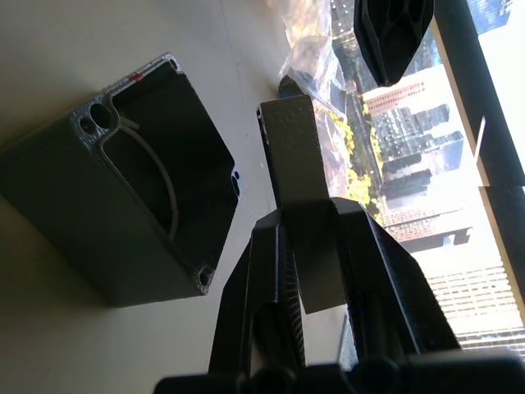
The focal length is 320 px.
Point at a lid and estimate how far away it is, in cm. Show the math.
Position in the image: (288, 155)
Edges: (283, 99), (322, 309)
Span in the image = √((322 − 283)² + (309 − 99)²) = 214 px
Actual span ≈ 6.5 cm
Depth = focal length × actual span / span in the image = 320 × 6.5 / 214 = 9.7 cm
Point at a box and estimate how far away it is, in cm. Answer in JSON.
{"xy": [147, 180], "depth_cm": 14.8}
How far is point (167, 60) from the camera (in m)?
0.112
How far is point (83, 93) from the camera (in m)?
0.123
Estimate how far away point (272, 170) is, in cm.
9.7
